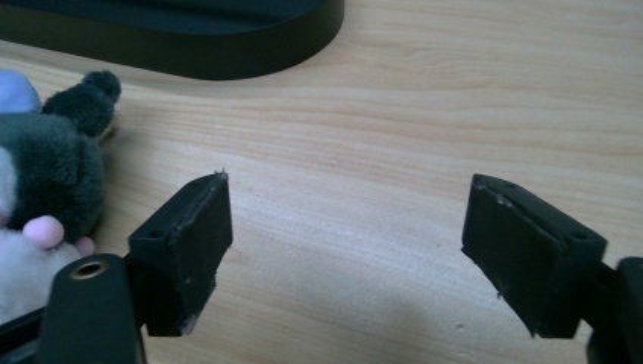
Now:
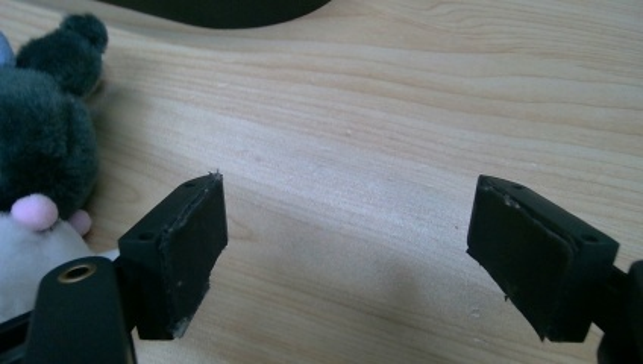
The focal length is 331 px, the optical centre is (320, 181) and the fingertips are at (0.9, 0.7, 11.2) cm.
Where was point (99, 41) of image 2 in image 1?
[113, 92]
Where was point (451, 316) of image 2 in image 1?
[435, 331]
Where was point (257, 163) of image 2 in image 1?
[248, 192]
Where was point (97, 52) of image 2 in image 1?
[111, 101]
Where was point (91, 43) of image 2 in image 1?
[106, 93]
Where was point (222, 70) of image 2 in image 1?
[220, 114]
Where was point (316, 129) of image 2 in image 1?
[303, 161]
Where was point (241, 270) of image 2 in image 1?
[231, 291]
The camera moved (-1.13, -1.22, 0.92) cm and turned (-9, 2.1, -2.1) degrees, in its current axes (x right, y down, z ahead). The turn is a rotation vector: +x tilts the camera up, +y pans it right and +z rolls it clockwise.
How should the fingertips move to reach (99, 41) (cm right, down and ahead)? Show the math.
Match in image 1: (113, 92)
Lens distortion: small
Corrected for the turn = (113, 92) rotated by (9, -2.1, 2.1) degrees = (87, 22)
Shift in y = 22 - 41 = -19 px
Pixels from centre = 22 - 181 = -159 px
Depth = (focal length * move down - pixels from centre * move ahead) / shift = (331 * (-1.22) - (-159) * 0.92) / (-19) = (-403.82 - (-146.28)) / (-19) = -257.54 / (-19) = 13.6 cm
Right of the camera = (x - centre x) * depth / focal length = (99 - 320) * 13.6 / 331 = -9.1 cm
Down from the camera = (y - centre y) * depth / focal length = (41 - 181) * 13.6 / 331 = -5.8 cm
Offset = (right, down, depth) - fingertips = (-9.1, -5.8, 13.6) - (0.9, 0.7, 11.2) = (-10.0, -6.5, 2.4) cm
Between the fingers? no
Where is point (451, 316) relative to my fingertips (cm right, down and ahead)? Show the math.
Match in image 1: (435, 331)
Lens distortion: small
Corrected for the turn = (435, 331) rotated by (9, -2.1, 2.1) degrees = (411, 274)
Shift in y = 274 - 316 = -42 px
Pixels from centre = 274 - 181 = 93 px
Depth = (focal length * move down - pixels from centre * move ahead) / shift = (331 * (-1.22) - 93 * 0.92) / (-42) = (-403.82 - 85.56) / (-42) = -489.38 / (-42) = 11.7 cm
Right of the camera = (x - centre x) * depth / focal length = (451 - 320) * 11.7 / 331 = 4.6 cm
Down from the camera = (y - centre y) * depth / focal length = (316 - 181) * 11.7 / 331 = 4.8 cm
Offset = (right, down, depth) - fingertips = (4.6, 4.8, 11.7) - (0.9, 0.7, 11.2) = (3.7, 4.1, 0.5) cm
Between the fingers? no
